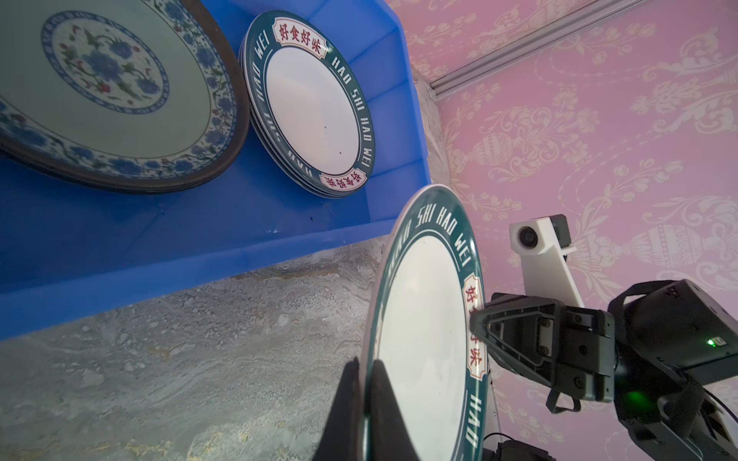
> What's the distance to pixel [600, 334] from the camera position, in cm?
19.7 cm
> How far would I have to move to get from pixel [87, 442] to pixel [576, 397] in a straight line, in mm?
314 mm
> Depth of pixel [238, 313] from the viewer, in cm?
21.2 cm
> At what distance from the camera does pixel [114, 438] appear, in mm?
147 mm
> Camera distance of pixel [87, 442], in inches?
5.5 in
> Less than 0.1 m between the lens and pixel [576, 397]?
Nope
